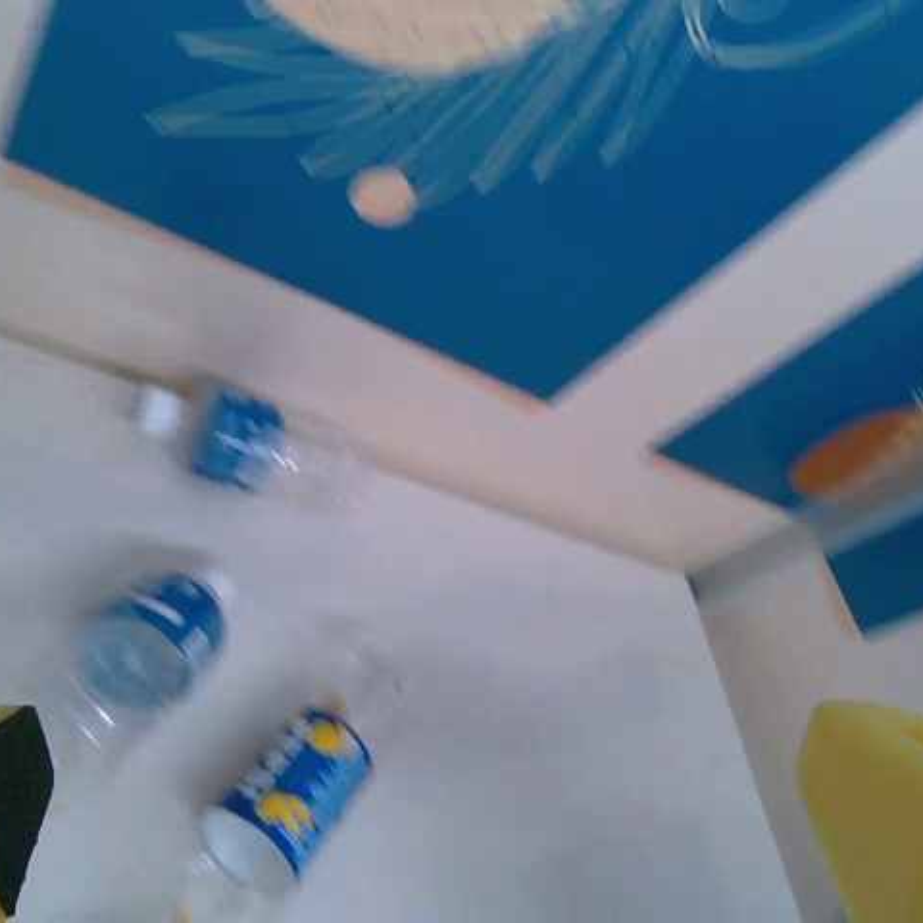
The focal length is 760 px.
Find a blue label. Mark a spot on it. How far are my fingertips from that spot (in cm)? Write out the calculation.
Where the fingertips would meet: at (421, 741), depth ≈ 9.4 cm
Blue label: at (295, 797), depth ≈ 38.0 cm
Ahead = object depth − fingertip depth = 38.0 − 9.4 = 28.6 cm
Right of the fingertips ≈ -5.9 cm
Down from the fingertips ≈ 13.5 cm
Distance = √(ahead² + right² + down²) = √(28.6² + (-5.9)² + 13.5²) = 32.2 cm
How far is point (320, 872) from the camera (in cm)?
42.7
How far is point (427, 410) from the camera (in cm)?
60.2
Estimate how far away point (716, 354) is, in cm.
58.5
